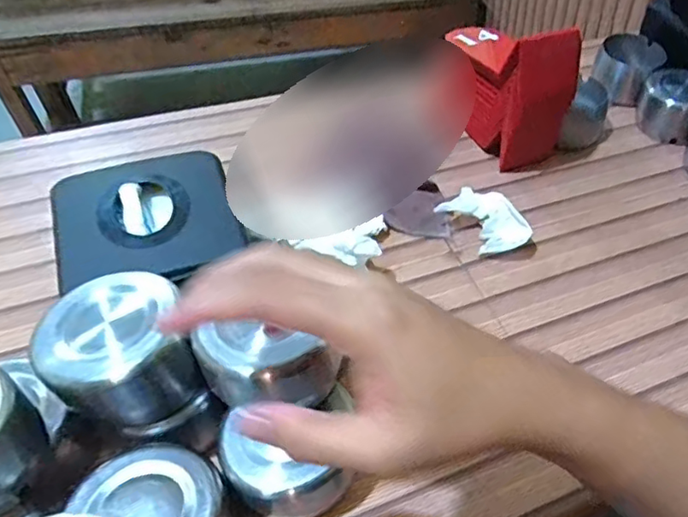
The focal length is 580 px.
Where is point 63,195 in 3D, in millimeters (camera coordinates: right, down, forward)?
(-191, -43, 464)

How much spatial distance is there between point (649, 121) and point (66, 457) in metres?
0.627

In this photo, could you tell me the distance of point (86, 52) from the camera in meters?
1.457

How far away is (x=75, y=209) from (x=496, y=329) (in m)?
0.314

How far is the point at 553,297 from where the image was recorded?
0.470m

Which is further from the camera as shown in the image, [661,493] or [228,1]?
[228,1]

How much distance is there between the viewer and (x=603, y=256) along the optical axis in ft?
1.628

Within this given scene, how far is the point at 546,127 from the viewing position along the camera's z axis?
544 mm

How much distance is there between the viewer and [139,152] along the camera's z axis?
642 millimetres

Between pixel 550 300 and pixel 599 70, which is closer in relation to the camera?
pixel 550 300

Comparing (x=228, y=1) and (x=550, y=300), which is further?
(x=228, y=1)

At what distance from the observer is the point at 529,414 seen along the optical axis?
241 millimetres

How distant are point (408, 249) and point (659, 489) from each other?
31.1 centimetres

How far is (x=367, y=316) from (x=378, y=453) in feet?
0.182

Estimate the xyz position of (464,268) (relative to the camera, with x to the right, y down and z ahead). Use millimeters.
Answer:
(107, 9, 501)

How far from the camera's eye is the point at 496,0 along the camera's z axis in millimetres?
1582

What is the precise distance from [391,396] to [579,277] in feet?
1.044

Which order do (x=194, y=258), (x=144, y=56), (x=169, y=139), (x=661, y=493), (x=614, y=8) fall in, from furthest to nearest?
1. (x=144, y=56)
2. (x=614, y=8)
3. (x=169, y=139)
4. (x=194, y=258)
5. (x=661, y=493)

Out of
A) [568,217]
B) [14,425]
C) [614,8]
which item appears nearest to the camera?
[14,425]

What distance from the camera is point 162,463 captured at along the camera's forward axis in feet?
1.148

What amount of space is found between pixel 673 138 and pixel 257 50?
1156 mm

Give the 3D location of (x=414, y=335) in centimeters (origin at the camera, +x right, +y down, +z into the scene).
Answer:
(3.0, 3.1, 23.4)

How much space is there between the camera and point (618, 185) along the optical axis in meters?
0.563
